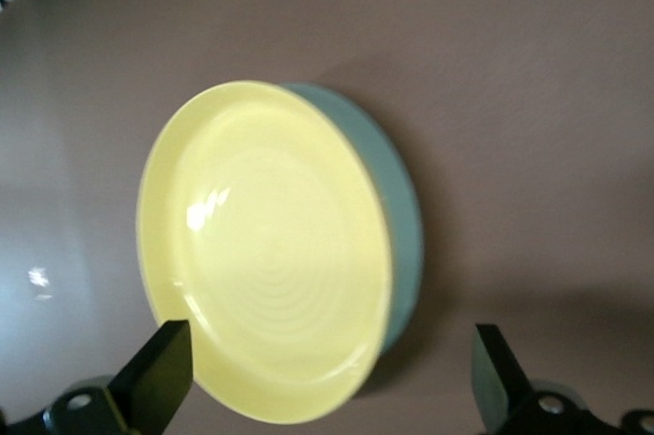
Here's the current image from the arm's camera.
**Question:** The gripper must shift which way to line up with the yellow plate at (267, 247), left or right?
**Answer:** left

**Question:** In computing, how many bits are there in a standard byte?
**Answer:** A standard byte contains eight bits.

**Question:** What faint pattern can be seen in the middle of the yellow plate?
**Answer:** Concentric rings

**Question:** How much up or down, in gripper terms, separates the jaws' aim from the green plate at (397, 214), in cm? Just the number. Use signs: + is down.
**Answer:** -2.5

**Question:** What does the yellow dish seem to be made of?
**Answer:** It seems to be made of glazed ceramic.

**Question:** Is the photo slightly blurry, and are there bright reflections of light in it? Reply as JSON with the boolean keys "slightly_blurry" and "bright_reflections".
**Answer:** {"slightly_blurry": true, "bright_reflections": true}

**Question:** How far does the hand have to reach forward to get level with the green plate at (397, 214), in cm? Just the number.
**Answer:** 7.4

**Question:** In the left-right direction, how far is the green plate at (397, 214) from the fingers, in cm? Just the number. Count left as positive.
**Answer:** -2.5

